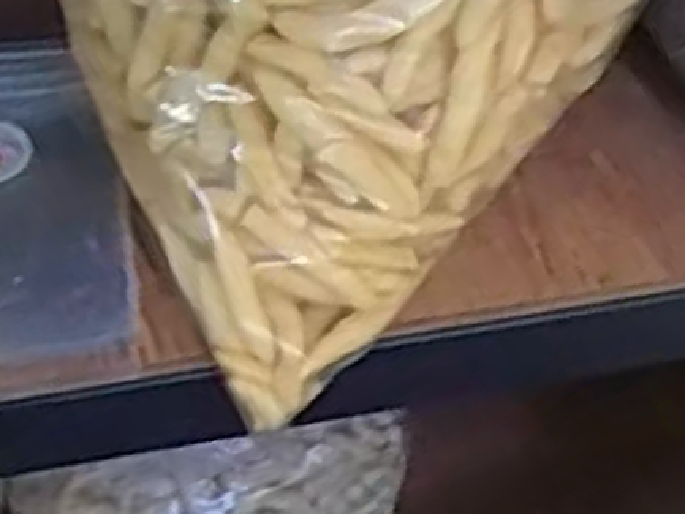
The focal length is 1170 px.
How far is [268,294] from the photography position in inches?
15.41

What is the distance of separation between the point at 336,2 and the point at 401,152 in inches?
2.15

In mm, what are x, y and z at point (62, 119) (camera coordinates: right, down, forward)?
(-117, -58, 494)

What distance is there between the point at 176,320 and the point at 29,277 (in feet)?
0.18

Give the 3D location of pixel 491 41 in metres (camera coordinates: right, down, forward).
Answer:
(0.048, -0.069, 0.370)

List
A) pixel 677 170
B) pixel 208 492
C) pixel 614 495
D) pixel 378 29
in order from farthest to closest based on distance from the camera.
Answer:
pixel 614 495 > pixel 208 492 > pixel 677 170 > pixel 378 29

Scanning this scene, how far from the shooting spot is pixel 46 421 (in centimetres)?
43.3

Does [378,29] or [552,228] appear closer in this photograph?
[378,29]

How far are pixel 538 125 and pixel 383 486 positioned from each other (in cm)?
40.6

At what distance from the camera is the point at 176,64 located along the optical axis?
1.254 ft

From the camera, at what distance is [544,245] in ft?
1.48

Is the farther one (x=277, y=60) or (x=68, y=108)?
(x=68, y=108)

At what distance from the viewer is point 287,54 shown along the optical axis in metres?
0.36

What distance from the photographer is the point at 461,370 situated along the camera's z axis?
0.45 m

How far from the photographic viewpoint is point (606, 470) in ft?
3.17

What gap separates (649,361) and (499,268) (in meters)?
0.08

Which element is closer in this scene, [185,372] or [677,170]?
[185,372]

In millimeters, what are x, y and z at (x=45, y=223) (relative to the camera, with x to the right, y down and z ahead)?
(-114, -13, 458)

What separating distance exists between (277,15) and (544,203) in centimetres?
15.7

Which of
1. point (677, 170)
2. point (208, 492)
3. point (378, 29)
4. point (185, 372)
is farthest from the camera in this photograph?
point (208, 492)

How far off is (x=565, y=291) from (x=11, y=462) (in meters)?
0.22

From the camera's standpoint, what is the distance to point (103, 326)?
0.42 m

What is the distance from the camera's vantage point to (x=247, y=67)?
0.37 m
